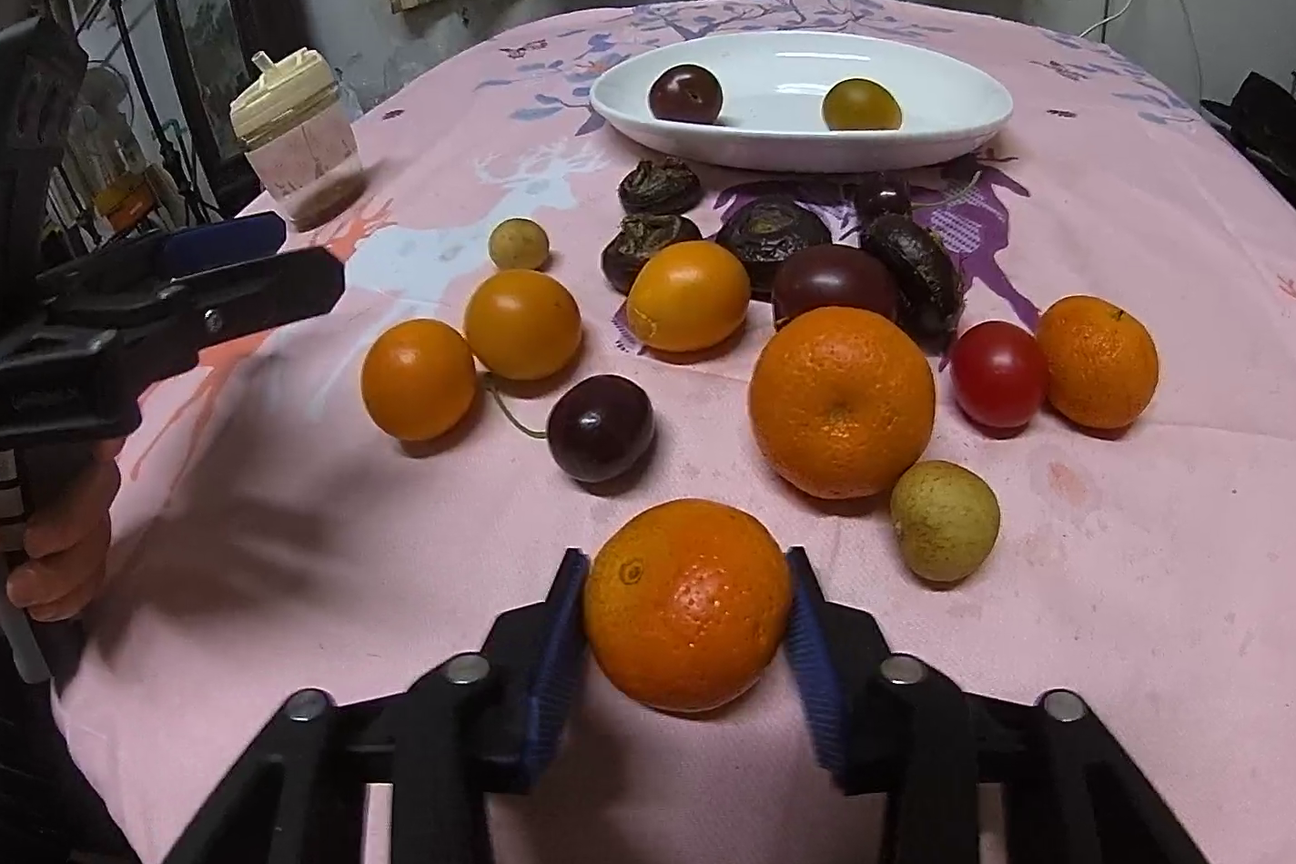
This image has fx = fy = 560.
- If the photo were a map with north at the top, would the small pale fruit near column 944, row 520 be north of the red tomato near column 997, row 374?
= no
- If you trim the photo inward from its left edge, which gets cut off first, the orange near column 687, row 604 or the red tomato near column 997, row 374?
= the orange
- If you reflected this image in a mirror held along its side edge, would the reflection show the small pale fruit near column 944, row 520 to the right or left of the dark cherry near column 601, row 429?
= left
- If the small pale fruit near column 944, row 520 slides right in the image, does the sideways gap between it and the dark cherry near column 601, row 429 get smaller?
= no
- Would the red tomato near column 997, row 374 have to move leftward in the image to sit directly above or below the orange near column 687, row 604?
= yes
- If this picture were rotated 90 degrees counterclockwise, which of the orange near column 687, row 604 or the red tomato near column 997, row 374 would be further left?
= the red tomato
